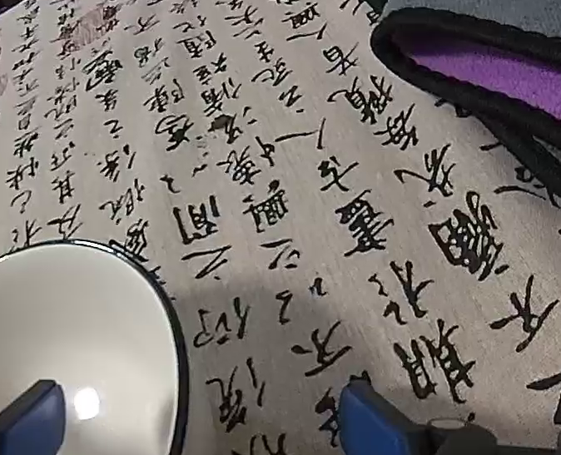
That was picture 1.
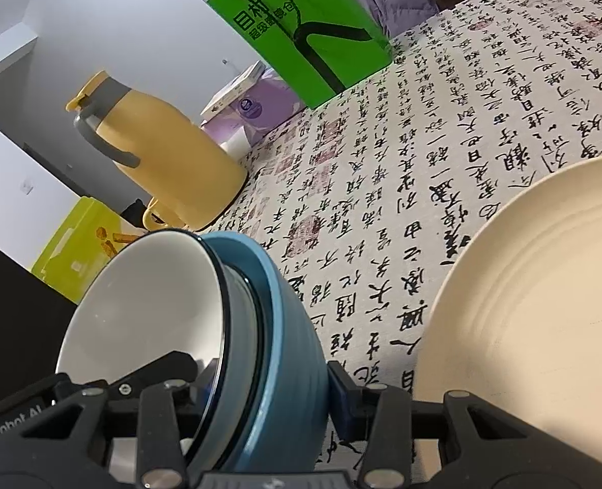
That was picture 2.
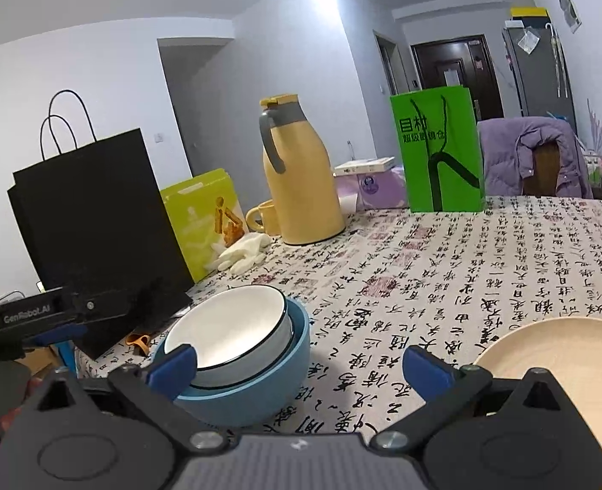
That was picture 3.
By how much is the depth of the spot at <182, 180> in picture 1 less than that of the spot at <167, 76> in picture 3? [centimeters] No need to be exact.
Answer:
350cm
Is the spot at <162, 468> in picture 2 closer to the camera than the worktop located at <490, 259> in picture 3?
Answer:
yep
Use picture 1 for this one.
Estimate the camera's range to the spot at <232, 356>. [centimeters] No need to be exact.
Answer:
approximately 20cm
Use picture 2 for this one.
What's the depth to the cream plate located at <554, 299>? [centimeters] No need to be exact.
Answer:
approximately 16cm
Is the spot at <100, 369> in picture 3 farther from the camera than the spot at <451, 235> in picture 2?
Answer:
yep
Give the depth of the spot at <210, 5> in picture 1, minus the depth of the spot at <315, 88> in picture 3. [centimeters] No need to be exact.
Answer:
-260cm
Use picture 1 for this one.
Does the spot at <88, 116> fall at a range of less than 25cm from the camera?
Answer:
nope
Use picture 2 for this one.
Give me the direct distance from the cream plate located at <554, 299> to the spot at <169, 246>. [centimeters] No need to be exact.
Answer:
approximately 18cm
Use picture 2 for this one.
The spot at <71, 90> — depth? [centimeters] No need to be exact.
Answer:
approximately 305cm
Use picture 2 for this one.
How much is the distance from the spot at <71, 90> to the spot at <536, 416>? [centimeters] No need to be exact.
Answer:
approximately 410cm
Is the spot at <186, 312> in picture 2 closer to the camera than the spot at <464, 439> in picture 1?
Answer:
nope
